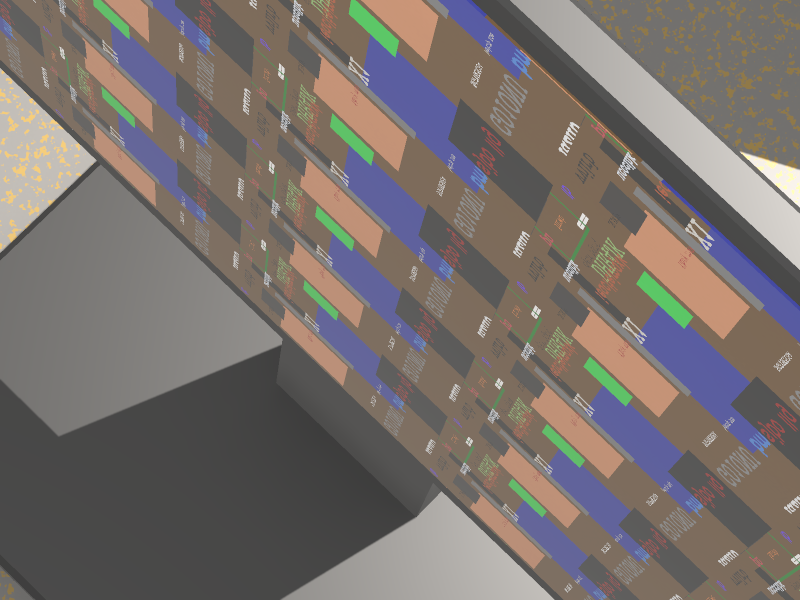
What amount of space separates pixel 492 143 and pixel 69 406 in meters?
0.378

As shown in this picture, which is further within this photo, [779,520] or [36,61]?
[36,61]

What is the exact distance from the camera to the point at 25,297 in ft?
2.712

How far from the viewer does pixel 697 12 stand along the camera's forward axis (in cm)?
87.1

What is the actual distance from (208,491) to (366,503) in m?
0.044

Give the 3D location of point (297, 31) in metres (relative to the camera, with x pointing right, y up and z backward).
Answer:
(-0.017, 0.046, -0.498)

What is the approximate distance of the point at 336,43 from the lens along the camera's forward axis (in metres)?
0.486

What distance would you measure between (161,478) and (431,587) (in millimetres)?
82

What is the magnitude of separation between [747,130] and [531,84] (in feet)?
1.464

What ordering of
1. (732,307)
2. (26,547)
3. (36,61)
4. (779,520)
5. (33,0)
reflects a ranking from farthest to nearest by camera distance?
(26,547) → (36,61) → (33,0) → (779,520) → (732,307)

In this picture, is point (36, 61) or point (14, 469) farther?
point (14, 469)

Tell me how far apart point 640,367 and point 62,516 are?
0.349 m

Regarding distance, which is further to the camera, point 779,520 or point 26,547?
point 26,547

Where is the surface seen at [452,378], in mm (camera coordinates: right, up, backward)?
(11, -16, -608)

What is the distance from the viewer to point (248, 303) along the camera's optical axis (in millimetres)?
715

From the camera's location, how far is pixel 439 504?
0.822 metres

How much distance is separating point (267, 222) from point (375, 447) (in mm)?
170

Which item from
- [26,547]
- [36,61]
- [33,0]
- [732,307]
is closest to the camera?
[732,307]

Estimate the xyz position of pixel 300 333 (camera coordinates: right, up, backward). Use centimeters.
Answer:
(-2.4, -0.8, -69.2)

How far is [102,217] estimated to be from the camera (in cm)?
83.4

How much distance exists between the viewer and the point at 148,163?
67.6 centimetres

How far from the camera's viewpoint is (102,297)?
32.61 inches

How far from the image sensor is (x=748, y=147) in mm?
863
